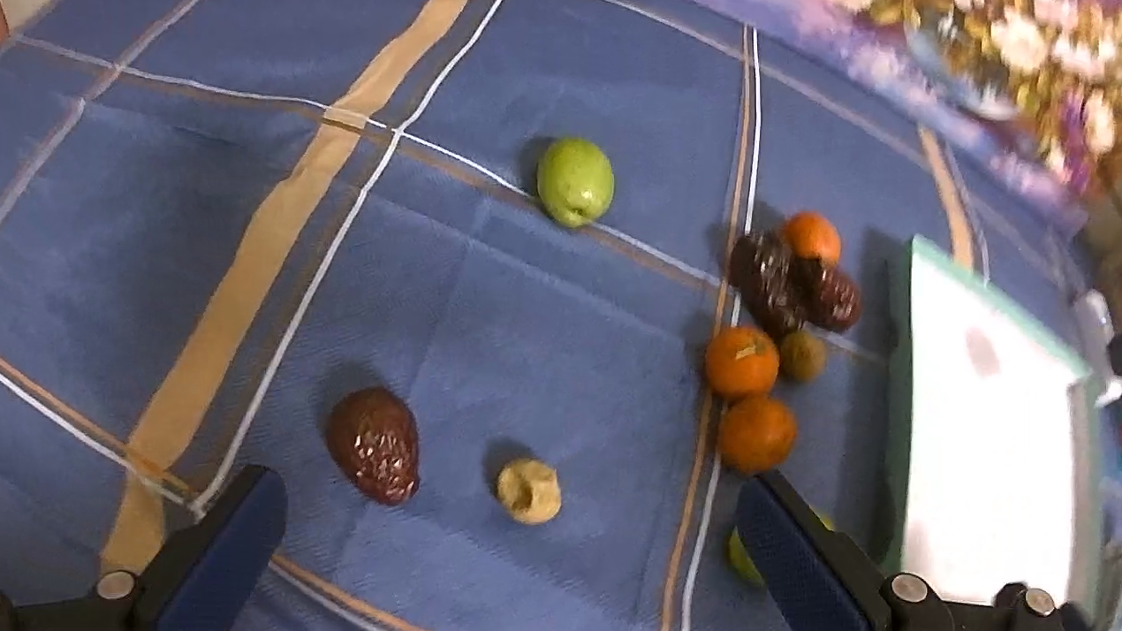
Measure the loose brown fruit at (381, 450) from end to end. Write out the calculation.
Actual size ≈ 4.2 cm
Edge pixels: (345, 396), (412, 496)
Size in pixels = √((412 - 345)² + (496 - 396)²) = 120 px
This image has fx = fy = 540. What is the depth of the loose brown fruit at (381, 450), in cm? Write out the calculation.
Distance from the camera = focal length × actual size / size in pixels = 540 × 4.2 / 120 = 18.9 cm
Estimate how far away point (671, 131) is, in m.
0.335
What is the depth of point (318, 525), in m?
0.176
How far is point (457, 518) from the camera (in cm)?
18.9
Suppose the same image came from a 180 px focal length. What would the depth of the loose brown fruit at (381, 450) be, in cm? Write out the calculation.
Distance from the camera = focal length × actual size / size in pixels = 180 × 4.2 / 120 = 6.3 cm
